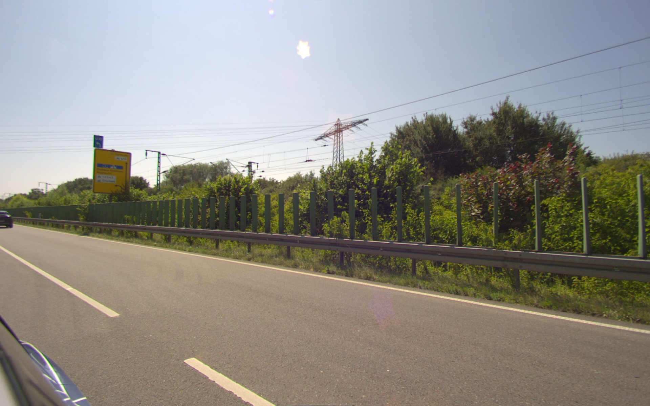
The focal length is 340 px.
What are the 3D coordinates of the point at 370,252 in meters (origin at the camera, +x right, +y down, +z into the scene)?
(1.14, 1.11, 7.62)

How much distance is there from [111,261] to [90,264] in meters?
0.79

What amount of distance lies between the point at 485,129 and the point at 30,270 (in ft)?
127

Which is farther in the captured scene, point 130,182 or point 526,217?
point 130,182

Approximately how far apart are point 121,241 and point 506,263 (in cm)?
1751

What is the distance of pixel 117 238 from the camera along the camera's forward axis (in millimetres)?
18366

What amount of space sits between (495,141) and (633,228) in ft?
103

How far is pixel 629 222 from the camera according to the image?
721cm

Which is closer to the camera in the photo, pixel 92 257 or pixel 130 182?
pixel 92 257

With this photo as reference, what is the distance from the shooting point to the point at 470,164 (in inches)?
1694

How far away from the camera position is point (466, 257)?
6298mm

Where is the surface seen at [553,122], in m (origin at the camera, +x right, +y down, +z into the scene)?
(24.18, -8.01, 34.92)

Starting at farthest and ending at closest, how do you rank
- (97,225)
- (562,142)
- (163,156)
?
1. (163,156)
2. (562,142)
3. (97,225)

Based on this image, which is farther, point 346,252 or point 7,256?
point 7,256

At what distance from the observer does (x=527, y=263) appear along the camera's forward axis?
5616mm

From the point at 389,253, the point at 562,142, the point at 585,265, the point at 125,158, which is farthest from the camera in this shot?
the point at 562,142

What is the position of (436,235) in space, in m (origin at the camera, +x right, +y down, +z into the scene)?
(3.34, 0.95, 9.69)

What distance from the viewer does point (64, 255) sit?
456 inches

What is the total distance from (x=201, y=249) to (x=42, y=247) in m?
7.99

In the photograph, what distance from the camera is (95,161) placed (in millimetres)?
24519

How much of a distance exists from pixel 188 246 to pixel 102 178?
16.4 meters

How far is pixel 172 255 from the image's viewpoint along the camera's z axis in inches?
432

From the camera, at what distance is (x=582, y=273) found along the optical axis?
16.9 ft
